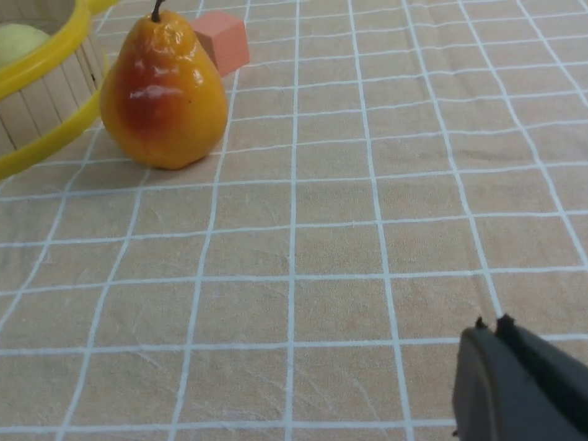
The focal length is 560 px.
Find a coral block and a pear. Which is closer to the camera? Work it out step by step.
Coral block: at (219, 28), depth ≈ 42.8 cm
Pear: at (164, 106), depth ≈ 32.2 cm
Comparison: 32.2 < 42.8
Answer: pear
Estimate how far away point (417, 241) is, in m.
0.294
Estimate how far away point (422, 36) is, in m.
0.455
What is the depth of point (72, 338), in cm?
27.3
